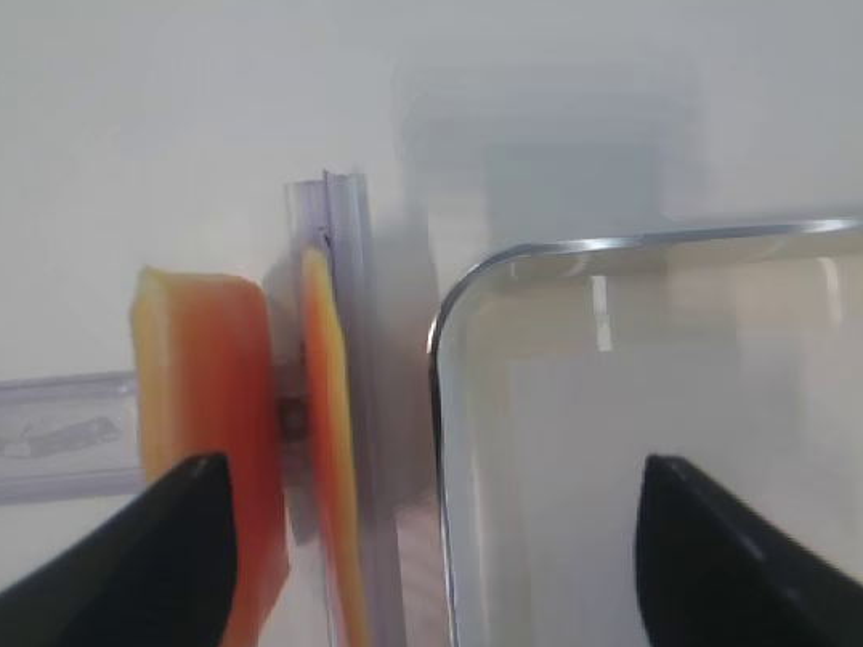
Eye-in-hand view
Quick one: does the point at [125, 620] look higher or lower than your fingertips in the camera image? Lower.
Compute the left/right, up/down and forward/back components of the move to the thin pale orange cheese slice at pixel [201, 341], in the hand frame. 4.3 cm left; 1.1 cm up; 3.1 cm forward.
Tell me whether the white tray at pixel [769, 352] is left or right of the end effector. Right.
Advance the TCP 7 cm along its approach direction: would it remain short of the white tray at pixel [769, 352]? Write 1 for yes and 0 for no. 1
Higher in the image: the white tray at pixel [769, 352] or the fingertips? The white tray at pixel [769, 352].
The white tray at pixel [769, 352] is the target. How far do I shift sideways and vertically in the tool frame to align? 9.7 cm right; 2.5 cm down.
